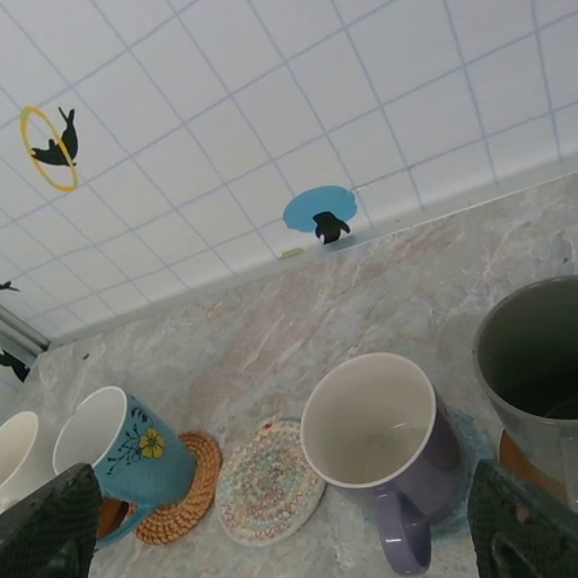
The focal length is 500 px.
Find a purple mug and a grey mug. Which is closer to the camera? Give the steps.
Purple mug: at (371, 428), depth ≈ 35.8 cm
Grey mug: at (576, 364), depth ≈ 27.8 cm
Compare the depths: 27.8 < 35.8
Closer to the camera: grey mug
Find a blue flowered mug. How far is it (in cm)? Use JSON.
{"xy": [123, 449], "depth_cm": 38.3}
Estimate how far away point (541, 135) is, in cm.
47.5
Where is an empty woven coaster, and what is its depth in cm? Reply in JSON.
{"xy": [269, 482], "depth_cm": 40.6}
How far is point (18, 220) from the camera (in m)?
0.661
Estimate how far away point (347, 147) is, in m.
0.514
